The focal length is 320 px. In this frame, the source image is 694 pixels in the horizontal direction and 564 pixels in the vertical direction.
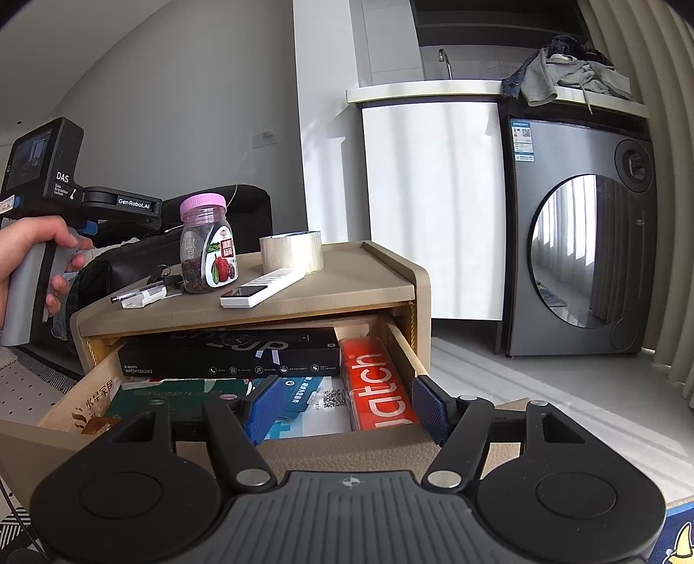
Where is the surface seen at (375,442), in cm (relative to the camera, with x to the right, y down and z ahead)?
(1.2, 5.7, 12.8)

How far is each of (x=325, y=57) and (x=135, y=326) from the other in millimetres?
1218

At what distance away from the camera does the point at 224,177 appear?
5.855 feet

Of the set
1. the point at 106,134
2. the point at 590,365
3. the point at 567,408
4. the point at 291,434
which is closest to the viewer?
the point at 291,434

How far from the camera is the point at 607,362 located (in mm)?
861

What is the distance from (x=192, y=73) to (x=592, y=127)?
2303 mm

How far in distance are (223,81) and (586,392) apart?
2.41m

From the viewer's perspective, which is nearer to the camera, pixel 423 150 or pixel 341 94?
pixel 423 150

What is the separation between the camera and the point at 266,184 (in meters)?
1.72

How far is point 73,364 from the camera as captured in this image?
1.03m

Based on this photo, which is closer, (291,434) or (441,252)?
(291,434)

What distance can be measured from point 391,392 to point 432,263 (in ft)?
2.66

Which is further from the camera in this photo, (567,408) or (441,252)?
(441,252)

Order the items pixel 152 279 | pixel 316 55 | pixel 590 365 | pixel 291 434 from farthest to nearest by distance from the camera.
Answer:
pixel 316 55 > pixel 590 365 > pixel 152 279 > pixel 291 434

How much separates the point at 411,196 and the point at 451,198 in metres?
0.13

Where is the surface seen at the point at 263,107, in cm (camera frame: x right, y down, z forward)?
(-49.3, -116.8, 157.7)

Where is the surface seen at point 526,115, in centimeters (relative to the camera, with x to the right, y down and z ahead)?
(54.2, -58.4, 74.0)

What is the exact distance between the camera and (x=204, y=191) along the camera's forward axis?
5.173ft

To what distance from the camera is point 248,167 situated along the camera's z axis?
5.652ft

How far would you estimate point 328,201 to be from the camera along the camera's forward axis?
1178mm

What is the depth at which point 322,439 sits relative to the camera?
132 millimetres

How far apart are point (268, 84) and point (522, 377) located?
1934 mm

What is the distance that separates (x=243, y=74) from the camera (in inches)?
60.11
